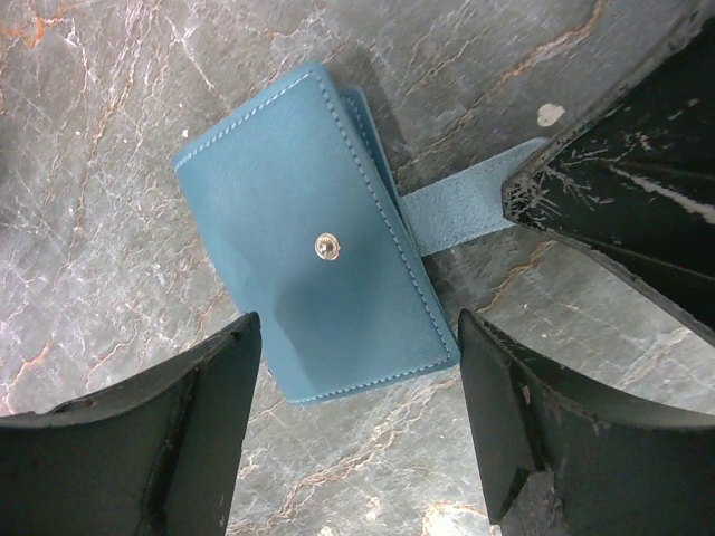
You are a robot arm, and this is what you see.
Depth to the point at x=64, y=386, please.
25.9 centimeters
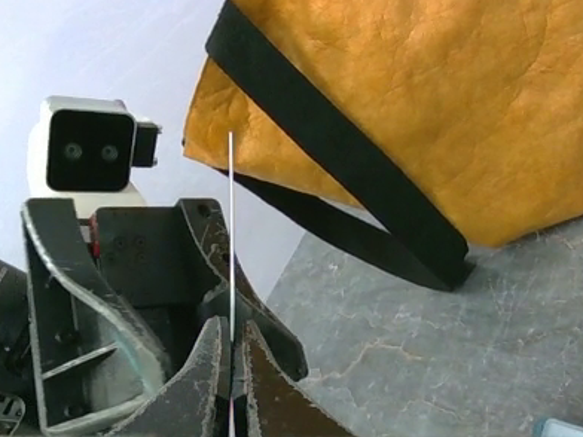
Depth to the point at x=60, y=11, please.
73.2 centimeters
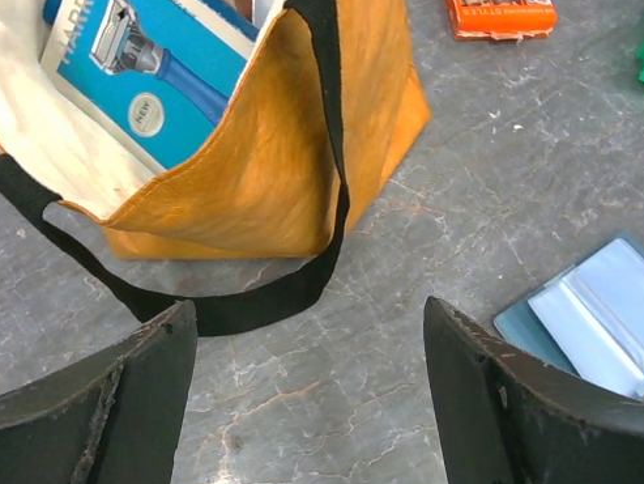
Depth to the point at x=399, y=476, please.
35.4 centimeters
